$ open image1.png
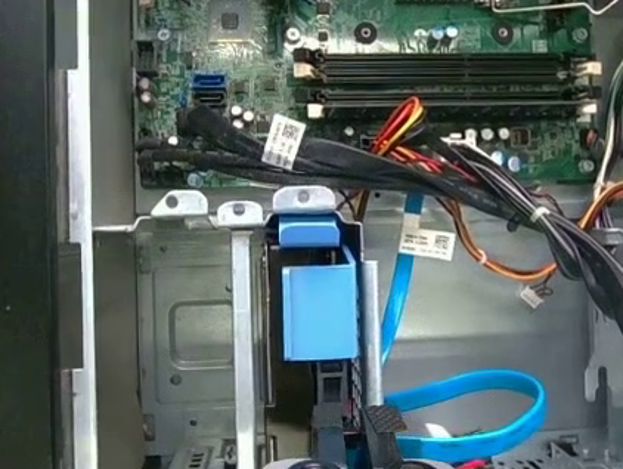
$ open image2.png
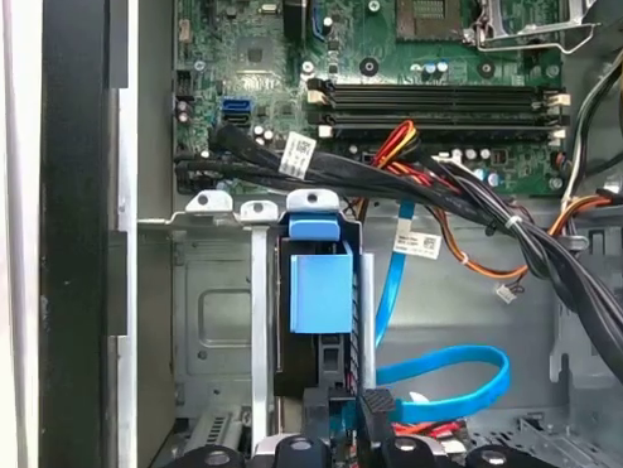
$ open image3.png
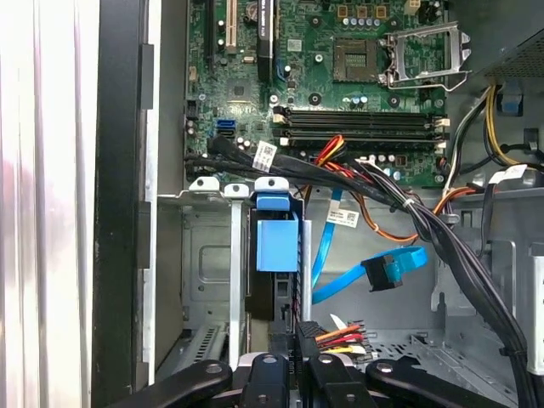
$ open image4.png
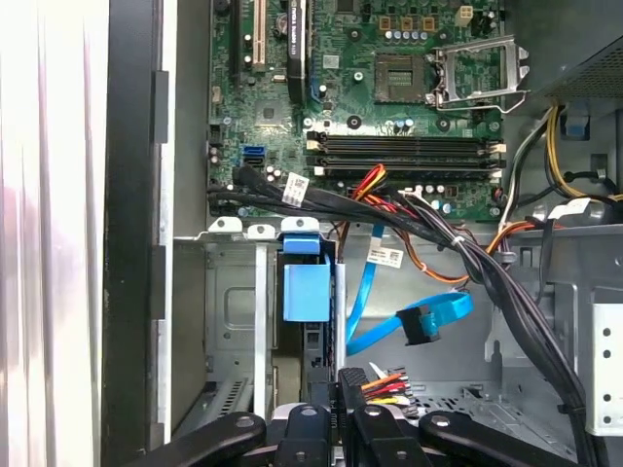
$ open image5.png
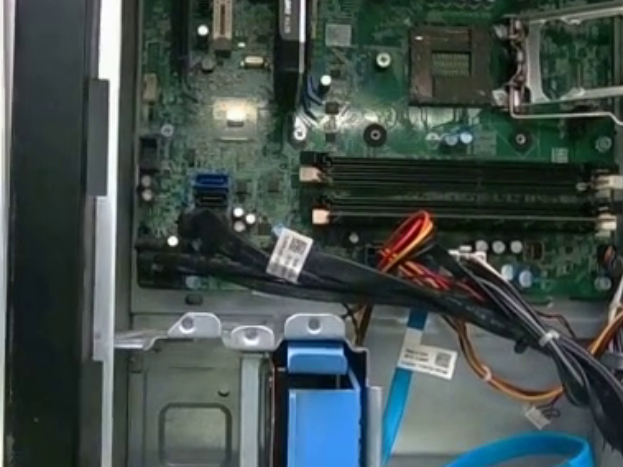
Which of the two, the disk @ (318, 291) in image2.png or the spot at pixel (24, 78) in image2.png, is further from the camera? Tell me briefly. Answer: the spot at pixel (24, 78) in image2.png
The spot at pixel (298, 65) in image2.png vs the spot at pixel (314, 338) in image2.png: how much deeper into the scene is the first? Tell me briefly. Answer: Around 0.134 meters deeper.
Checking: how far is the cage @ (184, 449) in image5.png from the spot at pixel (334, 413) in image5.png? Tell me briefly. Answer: Roughly 0.170 meters.
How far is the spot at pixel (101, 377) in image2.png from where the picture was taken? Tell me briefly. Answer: Depth: 0.149 meters.
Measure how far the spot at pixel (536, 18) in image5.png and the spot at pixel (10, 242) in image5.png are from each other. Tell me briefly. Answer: That's roughly 0.285 meters.
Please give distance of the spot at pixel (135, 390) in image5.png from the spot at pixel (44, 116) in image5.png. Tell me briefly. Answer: Approximately 0.194 meters.
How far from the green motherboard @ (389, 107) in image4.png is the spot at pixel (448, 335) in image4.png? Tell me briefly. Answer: Looks like 0.201 meters.
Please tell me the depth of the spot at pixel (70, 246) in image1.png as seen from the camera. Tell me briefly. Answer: 0.147 meters or so.
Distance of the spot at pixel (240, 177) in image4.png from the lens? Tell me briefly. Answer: Estimated at 0.274 meters.
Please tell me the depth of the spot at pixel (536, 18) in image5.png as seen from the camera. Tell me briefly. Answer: About 0.346 meters from the camera.
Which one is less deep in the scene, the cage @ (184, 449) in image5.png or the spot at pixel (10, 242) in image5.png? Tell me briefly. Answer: The spot at pixel (10, 242) in image5.png is the nearer one.
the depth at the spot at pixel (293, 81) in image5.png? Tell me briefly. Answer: It's roughly 0.279 meters from the lens.
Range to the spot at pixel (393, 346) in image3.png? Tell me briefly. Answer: 0.310 meters.
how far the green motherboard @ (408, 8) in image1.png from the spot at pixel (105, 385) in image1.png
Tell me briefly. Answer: 0.235 meters
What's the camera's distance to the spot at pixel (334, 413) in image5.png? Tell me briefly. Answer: 0.185 meters.
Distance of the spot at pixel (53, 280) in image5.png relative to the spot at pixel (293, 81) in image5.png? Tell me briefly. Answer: Looks like 0.149 meters.
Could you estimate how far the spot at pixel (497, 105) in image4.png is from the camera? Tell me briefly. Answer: It's roughly 0.310 meters from the lens.
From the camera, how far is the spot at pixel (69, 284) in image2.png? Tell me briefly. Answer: Roughly 0.147 meters from the viewpoint.
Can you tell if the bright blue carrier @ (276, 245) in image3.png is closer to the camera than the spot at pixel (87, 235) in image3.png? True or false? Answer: True.
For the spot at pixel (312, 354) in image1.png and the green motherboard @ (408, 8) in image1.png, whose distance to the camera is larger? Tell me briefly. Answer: My answer is the green motherboard @ (408, 8) in image1.png.
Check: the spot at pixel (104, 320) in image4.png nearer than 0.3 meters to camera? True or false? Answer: True.
